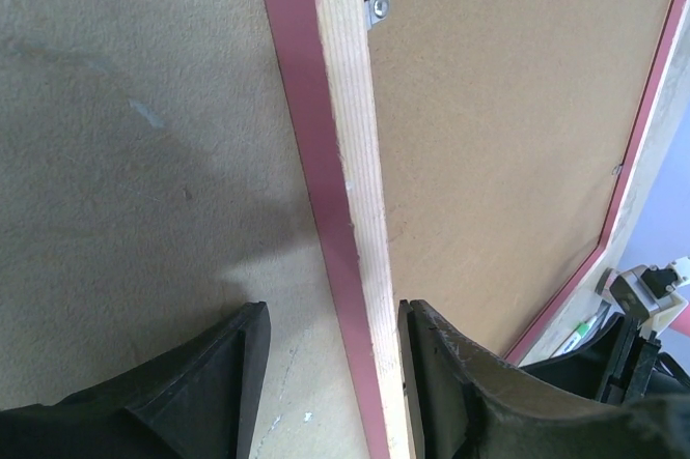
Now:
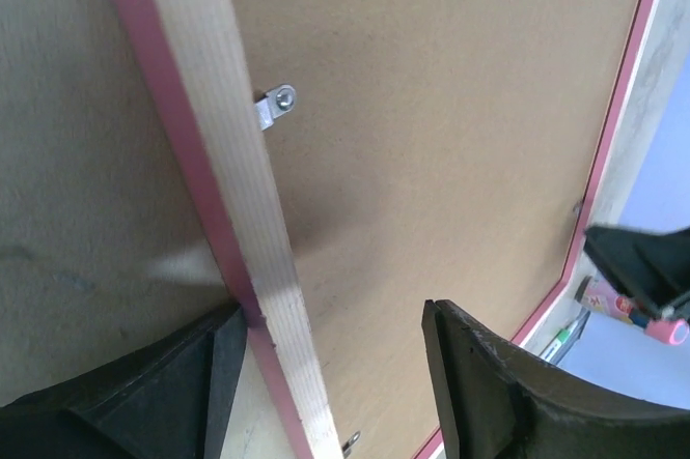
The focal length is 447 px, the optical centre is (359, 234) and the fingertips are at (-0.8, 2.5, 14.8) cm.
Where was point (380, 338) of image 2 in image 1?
[439, 275]
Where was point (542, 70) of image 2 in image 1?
[589, 17]
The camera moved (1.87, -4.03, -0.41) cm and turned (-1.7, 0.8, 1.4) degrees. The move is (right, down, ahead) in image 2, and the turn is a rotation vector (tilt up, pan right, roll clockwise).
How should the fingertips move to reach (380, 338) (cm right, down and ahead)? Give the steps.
Same point in image 1: (439, 275)
Lens distortion: small
Without the rotation = (439, 275) rotated by (1.7, -0.8, -1.4) degrees = (433, 260)
Parallax in y = 260 − 338 = -78 px
Pixels from centre = 260 − 234 = 26 px
Depth = (focal length × move down − pixels from centre × move ahead) / parallax = (447 × (-4.03) − 26 × (-0.41)) / (-78) = (-1801.41 − (-10.66)) / (-78) = -1790.75 / (-78) = 23.0 cm
Right of the camera = (x − centre x) × depth / focal length = (380 − 359) × 23.0 / 447 = 1.1 cm
Down from the camera = (y − centre y) × depth / focal length = (338 − 234) × 23.0 / 447 = 5.4 cm
Offset = (right, down, depth) − fingertips = (1.1, 5.4, 23.0) − (-0.8, 2.5, 14.8) = (1.9, 2.9, 8.2) cm
Between the fingers? no
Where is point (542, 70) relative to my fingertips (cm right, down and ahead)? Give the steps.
Same point in image 1: (589, 17)
Lens distortion: small
Without the rotation = (589, 17) rotated by (1.7, -0.8, -1.4) degrees = (579, -4)
Parallax in y = -4 − 70 = -74 px
Pixels from centre = -4 − 234 = -238 px
Depth = (focal length × move down − pixels from centre × move ahead) / parallax = (447 × (-4.03) − (-238) × (-0.41)) / (-74) = (-1801.41 − 97.58) / (-74) = -1898.99 / (-74) = 25.7 cm
Right of the camera = (x − centre x) × depth / focal length = (542 − 359) × 25.7 / 447 = 10.5 cm
Down from the camera = (y − centre y) × depth / focal length = (70 − 234) × 25.7 / 447 = -9.4 cm
Offset = (right, down, depth) − fingertips = (10.5, -9.4, 25.7) − (-0.8, 2.5, 14.8) = (11.3, -11.9, 10.9) cm
Between the fingers? no
